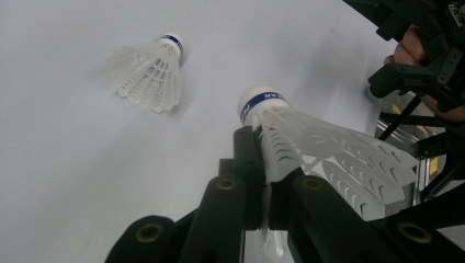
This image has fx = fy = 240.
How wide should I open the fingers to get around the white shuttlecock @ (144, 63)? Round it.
6 cm
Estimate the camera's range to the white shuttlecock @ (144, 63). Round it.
24 cm
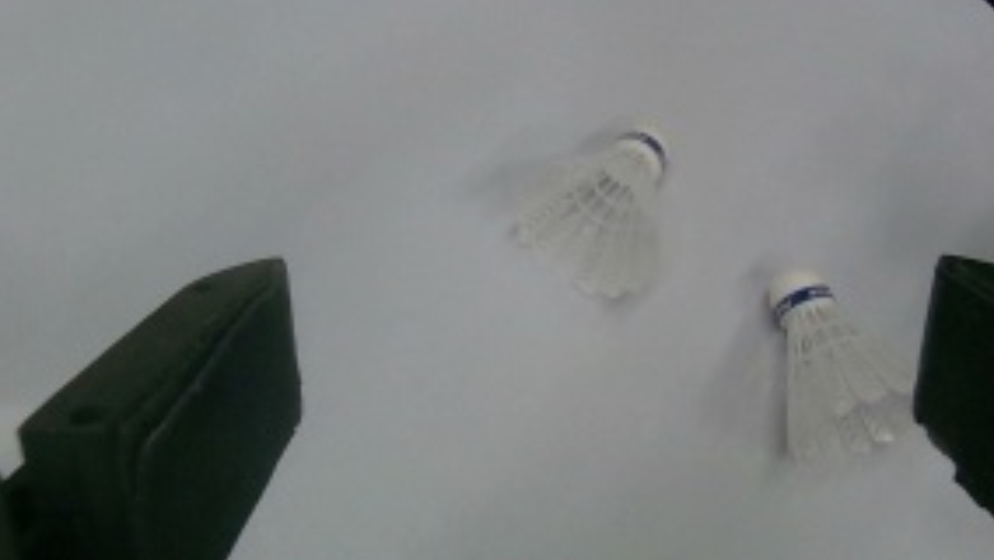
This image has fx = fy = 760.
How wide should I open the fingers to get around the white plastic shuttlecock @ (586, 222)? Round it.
6 cm
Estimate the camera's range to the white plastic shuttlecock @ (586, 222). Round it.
34 cm
